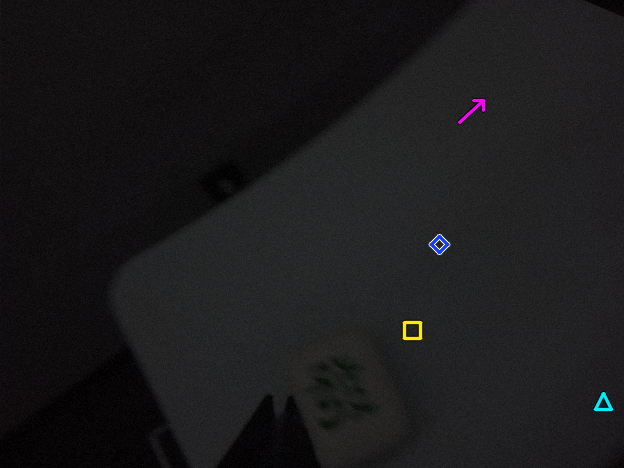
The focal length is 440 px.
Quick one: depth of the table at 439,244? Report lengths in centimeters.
47.2 cm
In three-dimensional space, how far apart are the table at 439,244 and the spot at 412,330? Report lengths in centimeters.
9.8 cm
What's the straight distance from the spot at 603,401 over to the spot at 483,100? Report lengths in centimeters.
35.6 cm
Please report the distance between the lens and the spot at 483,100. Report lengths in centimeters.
54.8 cm
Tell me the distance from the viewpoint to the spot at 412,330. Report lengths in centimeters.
43.5 cm
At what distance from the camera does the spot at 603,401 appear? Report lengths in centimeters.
36.9 cm
